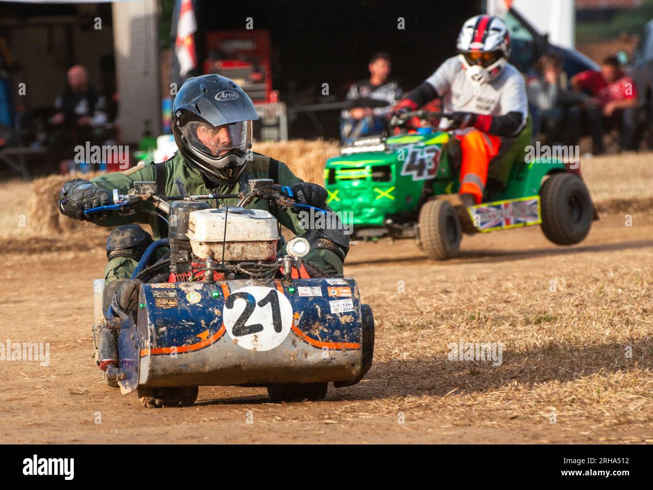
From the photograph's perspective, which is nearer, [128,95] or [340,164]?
[340,164]

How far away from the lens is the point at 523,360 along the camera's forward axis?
5.53 m

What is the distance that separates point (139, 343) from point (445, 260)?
561cm

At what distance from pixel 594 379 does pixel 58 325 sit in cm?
381

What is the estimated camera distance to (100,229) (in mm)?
12780

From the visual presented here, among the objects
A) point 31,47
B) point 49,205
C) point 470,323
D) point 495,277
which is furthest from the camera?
point 31,47

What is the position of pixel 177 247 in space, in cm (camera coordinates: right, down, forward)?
(-61, 1, 449)

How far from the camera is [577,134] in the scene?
1886 cm

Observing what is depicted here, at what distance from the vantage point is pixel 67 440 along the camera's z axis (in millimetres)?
4148

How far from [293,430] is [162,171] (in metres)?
1.49

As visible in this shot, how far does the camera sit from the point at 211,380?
4269 millimetres

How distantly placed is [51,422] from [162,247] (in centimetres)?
88

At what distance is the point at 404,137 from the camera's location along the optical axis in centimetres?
960

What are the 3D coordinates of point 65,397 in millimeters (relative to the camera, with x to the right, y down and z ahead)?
(-1230, 718, 5132)

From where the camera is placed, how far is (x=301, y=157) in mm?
13023

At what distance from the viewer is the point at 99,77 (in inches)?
835

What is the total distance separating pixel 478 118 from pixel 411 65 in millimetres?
10752

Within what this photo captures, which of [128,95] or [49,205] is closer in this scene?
[49,205]

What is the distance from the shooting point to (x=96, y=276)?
974cm

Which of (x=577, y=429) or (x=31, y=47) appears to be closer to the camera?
(x=577, y=429)

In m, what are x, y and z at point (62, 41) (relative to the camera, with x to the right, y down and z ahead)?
(-5.16, -3.98, 21.28)

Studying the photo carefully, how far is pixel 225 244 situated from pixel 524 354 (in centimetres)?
206

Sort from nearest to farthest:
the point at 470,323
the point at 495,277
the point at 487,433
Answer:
the point at 487,433, the point at 470,323, the point at 495,277
